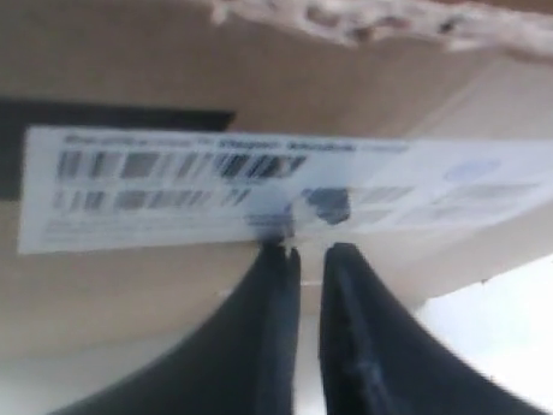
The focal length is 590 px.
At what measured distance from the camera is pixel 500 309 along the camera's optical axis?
11.32 inches

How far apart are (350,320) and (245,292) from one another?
1.8 centimetres

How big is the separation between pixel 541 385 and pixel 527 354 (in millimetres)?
14

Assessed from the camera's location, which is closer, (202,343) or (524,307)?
(202,343)

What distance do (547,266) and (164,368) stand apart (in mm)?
283

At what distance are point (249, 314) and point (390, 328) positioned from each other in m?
0.020

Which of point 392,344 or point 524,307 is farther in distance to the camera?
point 524,307

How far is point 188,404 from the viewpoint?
0.063 meters

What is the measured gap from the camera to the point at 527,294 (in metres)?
0.296

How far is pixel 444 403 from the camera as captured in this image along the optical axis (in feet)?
0.209

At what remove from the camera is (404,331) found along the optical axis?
8.3 cm

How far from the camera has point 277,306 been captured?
9.2 centimetres

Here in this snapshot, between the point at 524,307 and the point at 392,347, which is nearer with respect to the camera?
the point at 392,347

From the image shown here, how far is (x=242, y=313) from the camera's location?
8.8 cm

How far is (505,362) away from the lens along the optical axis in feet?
0.904

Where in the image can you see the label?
(293, 189)

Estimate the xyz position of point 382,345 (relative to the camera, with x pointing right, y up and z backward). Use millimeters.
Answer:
(14, -18, -79)

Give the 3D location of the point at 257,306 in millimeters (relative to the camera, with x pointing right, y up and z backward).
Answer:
(-3, -15, -90)
